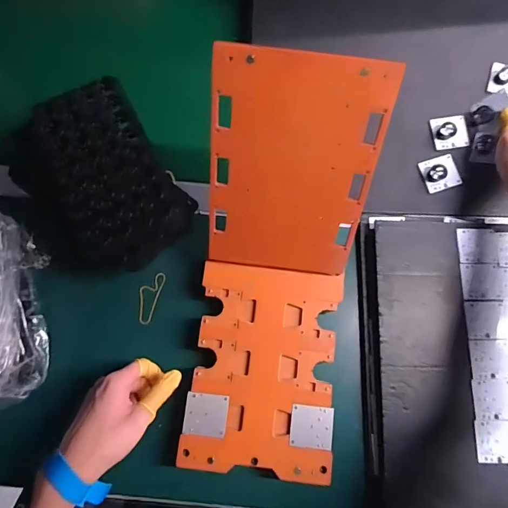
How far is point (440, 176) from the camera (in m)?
0.538
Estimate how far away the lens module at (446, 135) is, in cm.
55.4
